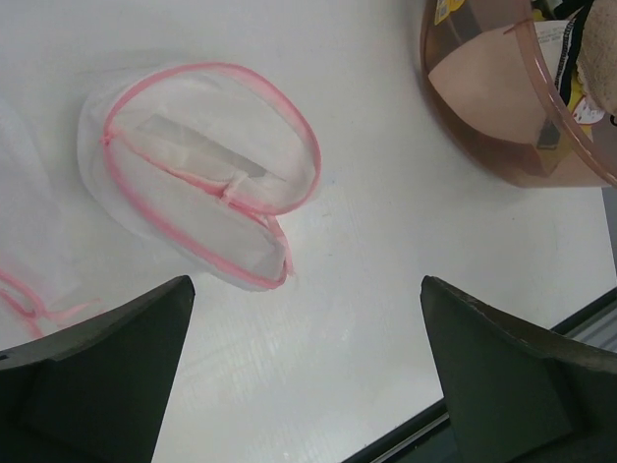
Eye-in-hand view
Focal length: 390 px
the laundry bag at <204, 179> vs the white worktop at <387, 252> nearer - The laundry bag
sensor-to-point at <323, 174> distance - 415 mm
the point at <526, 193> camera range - 546 mm
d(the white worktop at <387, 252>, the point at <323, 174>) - 118 mm
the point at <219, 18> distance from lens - 370 mm
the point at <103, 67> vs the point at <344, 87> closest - The point at <103, 67>
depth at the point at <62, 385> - 71 mm
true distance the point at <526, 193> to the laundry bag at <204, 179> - 447 mm
